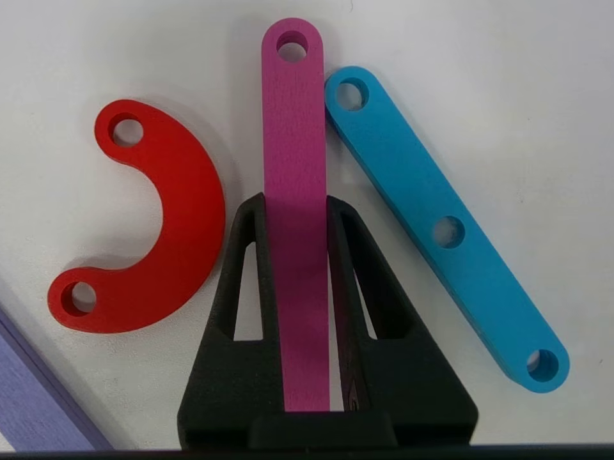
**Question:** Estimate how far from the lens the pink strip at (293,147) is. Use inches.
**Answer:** 4.5 in from the camera.

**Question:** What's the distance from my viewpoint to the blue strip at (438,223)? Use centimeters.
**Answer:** It's 13.1 cm away.

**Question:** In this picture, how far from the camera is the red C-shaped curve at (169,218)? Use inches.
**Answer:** Around 4.7 in.

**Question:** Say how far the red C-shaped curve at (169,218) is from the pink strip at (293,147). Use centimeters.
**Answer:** Around 4.2 cm, point to point.

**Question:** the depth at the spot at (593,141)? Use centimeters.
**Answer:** Looks like 14.4 cm.

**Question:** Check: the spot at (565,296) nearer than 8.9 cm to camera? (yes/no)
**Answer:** no

